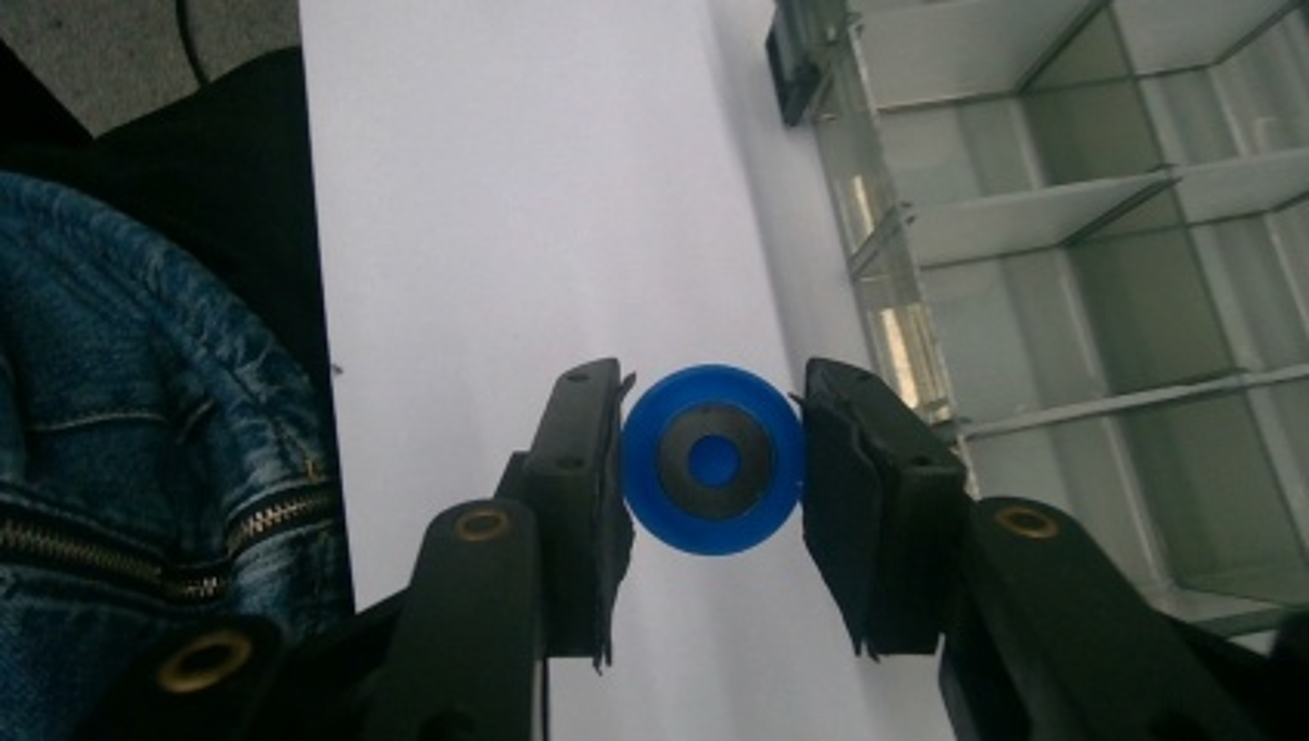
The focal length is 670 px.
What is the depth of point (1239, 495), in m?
0.145
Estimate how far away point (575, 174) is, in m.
0.189
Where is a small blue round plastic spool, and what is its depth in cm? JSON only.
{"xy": [696, 387], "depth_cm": 8.9}
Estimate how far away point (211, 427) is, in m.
0.215
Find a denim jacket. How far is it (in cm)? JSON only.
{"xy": [171, 489], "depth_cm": 20.2}
